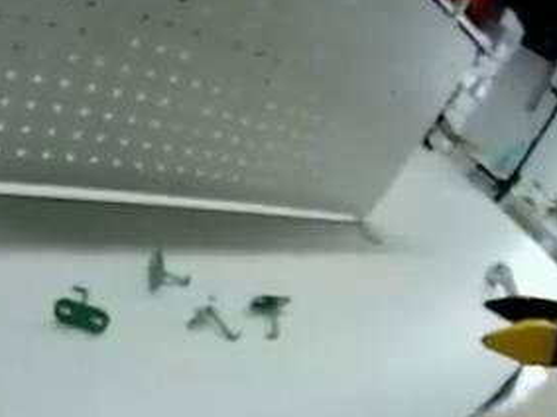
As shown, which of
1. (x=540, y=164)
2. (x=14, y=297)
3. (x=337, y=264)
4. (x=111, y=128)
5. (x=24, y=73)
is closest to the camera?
(x=14, y=297)

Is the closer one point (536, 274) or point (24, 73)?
point (24, 73)

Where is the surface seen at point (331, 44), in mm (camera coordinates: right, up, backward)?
(64, 190, -458)

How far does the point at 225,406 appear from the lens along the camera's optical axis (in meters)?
0.301

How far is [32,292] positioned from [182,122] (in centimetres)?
23.0

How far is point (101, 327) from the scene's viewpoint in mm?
291

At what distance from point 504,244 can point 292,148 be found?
1.084 m

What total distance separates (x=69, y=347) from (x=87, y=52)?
24.9 centimetres

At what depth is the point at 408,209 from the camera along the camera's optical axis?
96.7 centimetres

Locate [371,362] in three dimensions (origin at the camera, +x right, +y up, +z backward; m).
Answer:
(0.106, -0.169, -0.436)

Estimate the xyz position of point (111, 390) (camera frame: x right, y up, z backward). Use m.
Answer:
(-0.118, -0.129, -0.261)

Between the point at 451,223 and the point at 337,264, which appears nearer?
the point at 337,264

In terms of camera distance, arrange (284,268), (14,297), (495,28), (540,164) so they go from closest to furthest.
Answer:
1. (14,297)
2. (284,268)
3. (495,28)
4. (540,164)

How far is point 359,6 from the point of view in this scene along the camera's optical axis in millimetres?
440

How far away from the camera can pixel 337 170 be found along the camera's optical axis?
2.021ft

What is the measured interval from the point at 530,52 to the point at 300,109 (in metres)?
5.629

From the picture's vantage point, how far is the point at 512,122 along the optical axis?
184.12 inches

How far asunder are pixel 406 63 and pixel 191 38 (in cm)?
31.3

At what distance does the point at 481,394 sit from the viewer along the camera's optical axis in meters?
0.491

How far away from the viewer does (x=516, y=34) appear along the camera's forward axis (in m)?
4.517

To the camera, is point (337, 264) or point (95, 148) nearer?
point (95, 148)

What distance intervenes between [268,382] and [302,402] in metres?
0.036

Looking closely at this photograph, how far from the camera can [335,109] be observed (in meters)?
0.531
